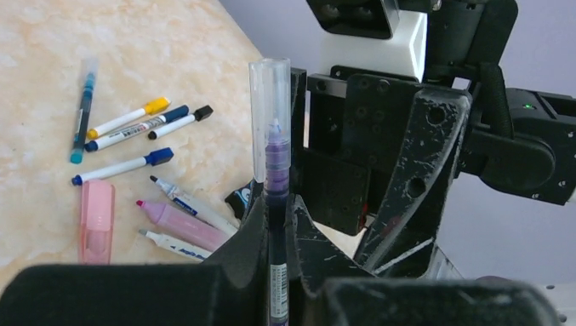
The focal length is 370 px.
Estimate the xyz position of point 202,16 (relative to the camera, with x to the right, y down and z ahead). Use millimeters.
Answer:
(-148, -251, 622)

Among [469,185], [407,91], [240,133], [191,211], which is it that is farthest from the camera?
[469,185]

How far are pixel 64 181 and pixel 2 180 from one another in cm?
4.4

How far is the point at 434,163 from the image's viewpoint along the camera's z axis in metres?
0.165

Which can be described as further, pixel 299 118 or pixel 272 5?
pixel 272 5

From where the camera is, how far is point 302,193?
0.232 metres

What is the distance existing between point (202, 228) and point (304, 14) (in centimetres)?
47.9

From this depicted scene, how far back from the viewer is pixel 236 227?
40.9 cm

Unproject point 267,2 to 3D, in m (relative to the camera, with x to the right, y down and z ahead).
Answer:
(-0.040, -0.312, 0.710)

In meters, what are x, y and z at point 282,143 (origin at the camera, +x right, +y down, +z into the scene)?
(-0.002, -0.007, 0.132)

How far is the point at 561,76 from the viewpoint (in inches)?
20.44

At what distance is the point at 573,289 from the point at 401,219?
268 millimetres

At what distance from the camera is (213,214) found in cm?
38.0

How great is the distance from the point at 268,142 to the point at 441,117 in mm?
82

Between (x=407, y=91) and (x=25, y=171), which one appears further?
(x=25, y=171)

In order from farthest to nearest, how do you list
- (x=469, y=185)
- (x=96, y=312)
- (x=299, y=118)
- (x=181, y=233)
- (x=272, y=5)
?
(x=272, y=5)
(x=469, y=185)
(x=181, y=233)
(x=299, y=118)
(x=96, y=312)

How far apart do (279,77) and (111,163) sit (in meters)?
0.277

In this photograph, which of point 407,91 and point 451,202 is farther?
point 451,202

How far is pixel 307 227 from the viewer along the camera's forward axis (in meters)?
0.108

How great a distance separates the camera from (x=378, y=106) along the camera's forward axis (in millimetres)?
189

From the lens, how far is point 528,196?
0.240m

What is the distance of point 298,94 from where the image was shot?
20.0 cm

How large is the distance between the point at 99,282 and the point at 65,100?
38.7cm
